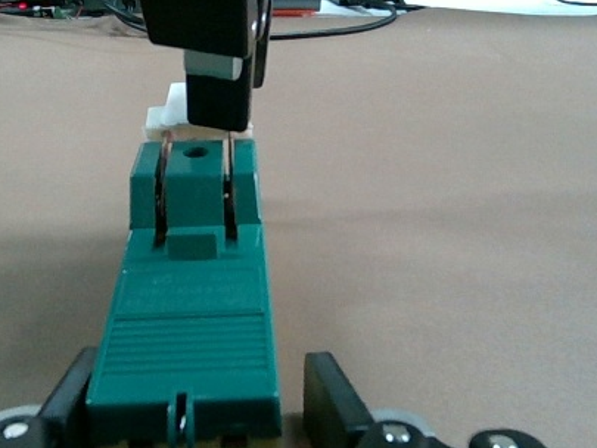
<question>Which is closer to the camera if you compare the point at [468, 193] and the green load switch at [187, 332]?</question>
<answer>green load switch at [187, 332]</answer>
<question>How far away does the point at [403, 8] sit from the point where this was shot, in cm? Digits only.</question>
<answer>62.8</answer>
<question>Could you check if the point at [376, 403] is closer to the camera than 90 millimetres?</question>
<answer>no</answer>
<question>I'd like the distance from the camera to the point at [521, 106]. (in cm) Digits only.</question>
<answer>37.1</answer>
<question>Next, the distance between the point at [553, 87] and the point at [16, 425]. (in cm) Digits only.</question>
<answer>39.6</answer>
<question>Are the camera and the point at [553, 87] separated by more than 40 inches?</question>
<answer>no</answer>
